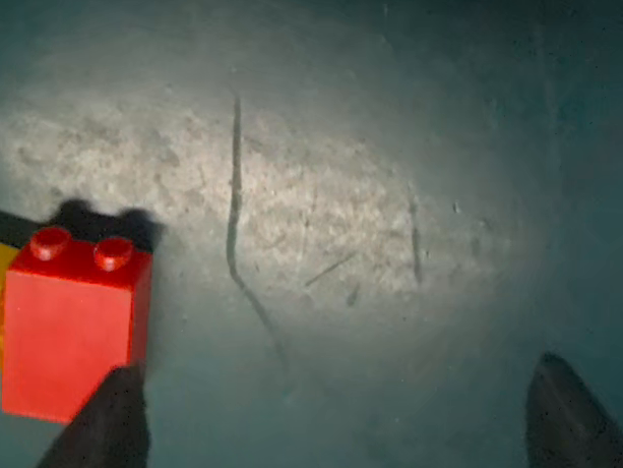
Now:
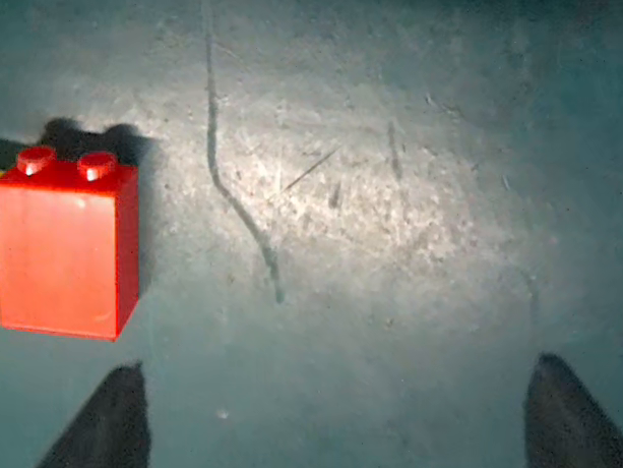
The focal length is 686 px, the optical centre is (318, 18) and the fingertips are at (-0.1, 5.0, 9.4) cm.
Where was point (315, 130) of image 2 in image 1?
[339, 229]
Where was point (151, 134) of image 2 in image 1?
[170, 221]
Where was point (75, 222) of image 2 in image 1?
[88, 312]
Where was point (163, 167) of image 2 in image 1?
[179, 254]
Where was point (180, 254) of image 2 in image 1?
[190, 342]
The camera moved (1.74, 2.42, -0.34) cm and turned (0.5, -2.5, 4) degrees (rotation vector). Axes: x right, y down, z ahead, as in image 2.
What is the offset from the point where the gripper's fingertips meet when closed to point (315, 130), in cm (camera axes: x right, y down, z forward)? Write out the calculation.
Match in image 1: (339, 229)
Lens distortion: small
With the camera's turn undone = (339, 229) rotated by (-0.5, 2.5, -4) degrees = (384, 233)
Disparity in y = 233 - 130 = 103 px
Pixels from centre = 233 - 18 = 215 px
Depth = (focal length * move down - pixels from centre * move ahead) / disparity = (686 * 2.42 - 215 * (-0.34)) / 103 = (1660.12 - (-73.1)) / 103 = 1733.22 / 103 = 16.8 cm
Right of the camera = (x - centre x) * depth / focal length = (315 - 318) * 16.8 / 686 = -0.1 cm
Down from the camera = (y - centre y) * depth / focal length = (130 - 18) * 16.8 / 686 = 2.7 cm
From the fingertips = (right, down, depth) - fingertips = (-0.1, 2.7, 16.8) - (-0.1, 5.0, 9.4) = (0.0, -2.3, 7.4) cm
Between the fingers? no
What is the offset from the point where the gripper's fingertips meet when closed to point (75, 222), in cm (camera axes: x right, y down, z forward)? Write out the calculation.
Match in image 1: (88, 312)
Lens distortion: small
With the camera's turn undone = (88, 312) rotated by (-0.5, 2.5, -4) degrees = (141, 329)
Disparity in y = 329 - 222 = 107 px
Pixels from centre = 329 - 18 = 311 px
Depth = (focal length * move down - pixels from centre * move ahead) / disparity = (686 * 2.42 - 311 * (-0.34)) / 107 = (1660.12 - (-105.74)) / 107 = 1765.86 / 107 = 16.5 cm
Right of the camera ≈ -5.9 cm
Down from the camera ≈ 4.6 cm
From the fingertips = (right, down, depth) - fingertips = (-5.9, 4.6, 16.5) - (-0.1, 5.0, 9.4) = (-5.8, -0.4, 7.1) cm
Between the fingers? no
